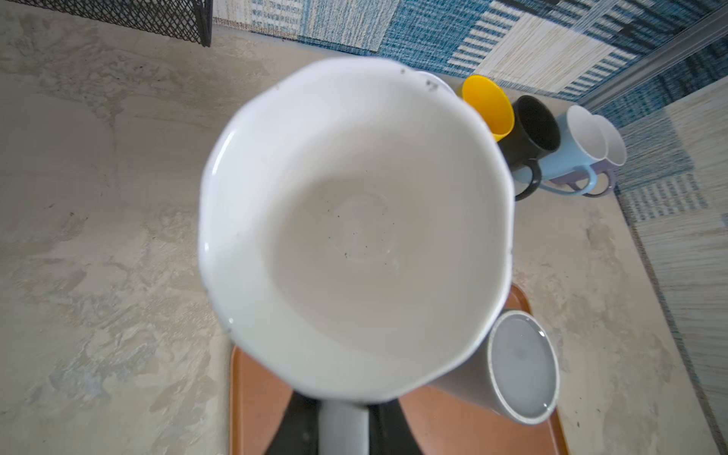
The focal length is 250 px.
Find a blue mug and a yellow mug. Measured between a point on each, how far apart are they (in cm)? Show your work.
Blue mug: pixel (582, 149), depth ≈ 34.3 cm
Yellow mug: pixel (481, 92), depth ≈ 33.0 cm
Offset in the image plane ≈ 15.8 cm
Depth offset = 34.3 - 33.0 = 1.3 cm
Distance = √(offset in the image plane² + depth offset²) = √(15.8² + 1.3²) = 15.9 cm
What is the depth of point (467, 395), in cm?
21.4
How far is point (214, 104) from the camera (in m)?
0.30
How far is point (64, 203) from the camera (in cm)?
22.6
